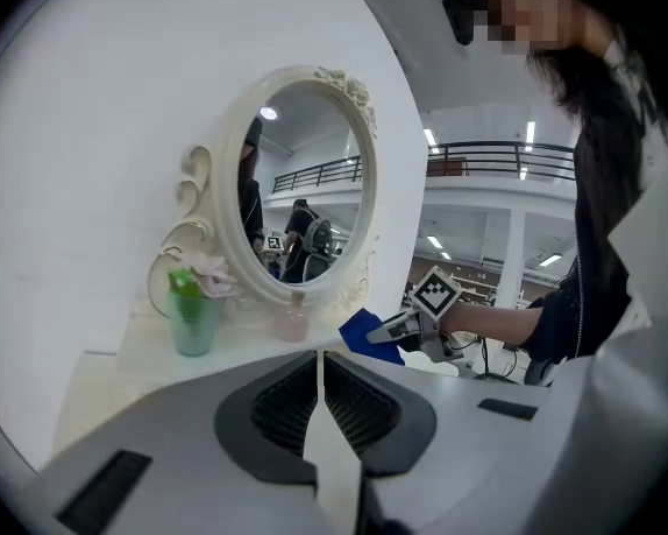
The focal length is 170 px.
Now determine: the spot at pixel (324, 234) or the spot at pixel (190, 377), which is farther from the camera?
Of the spot at pixel (324, 234) and the spot at pixel (190, 377), the one sitting further away is the spot at pixel (324, 234).
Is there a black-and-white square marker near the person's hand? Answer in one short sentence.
Yes, there is a black-and-white square marker near the person's hand.
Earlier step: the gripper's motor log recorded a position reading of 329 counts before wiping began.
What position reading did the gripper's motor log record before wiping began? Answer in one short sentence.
The motor log recorded a position reading of 329 counts.
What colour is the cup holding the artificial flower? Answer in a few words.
Pale translucent green
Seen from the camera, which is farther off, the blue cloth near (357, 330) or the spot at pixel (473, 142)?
Given the blue cloth near (357, 330) and the spot at pixel (473, 142), the farther one from the lens is the spot at pixel (473, 142).
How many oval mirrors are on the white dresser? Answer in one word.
One
